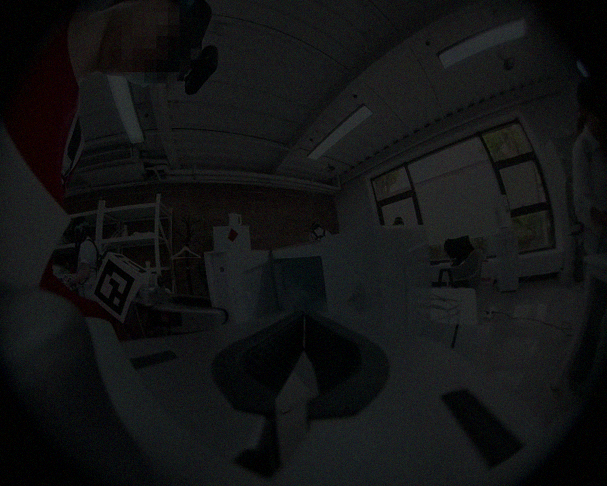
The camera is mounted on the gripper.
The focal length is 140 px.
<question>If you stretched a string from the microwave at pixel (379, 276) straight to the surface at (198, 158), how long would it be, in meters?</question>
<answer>3.07 m</answer>
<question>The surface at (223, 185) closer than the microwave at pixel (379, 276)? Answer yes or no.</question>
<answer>No</answer>
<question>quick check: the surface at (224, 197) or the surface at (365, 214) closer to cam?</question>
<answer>The surface at (224, 197)</answer>
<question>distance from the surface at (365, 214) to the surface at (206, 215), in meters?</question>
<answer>3.26 m</answer>
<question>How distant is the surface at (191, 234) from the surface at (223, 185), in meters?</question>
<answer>1.16 m</answer>
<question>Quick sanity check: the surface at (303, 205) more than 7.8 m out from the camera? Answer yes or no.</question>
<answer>No</answer>
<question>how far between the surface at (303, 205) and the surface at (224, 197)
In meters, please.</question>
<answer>1.73 m</answer>
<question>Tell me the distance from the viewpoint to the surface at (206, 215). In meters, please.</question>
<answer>2.21 m</answer>
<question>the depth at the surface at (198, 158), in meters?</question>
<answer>1.99 m</answer>
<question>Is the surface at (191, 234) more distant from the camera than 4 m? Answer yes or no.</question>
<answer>No</answer>
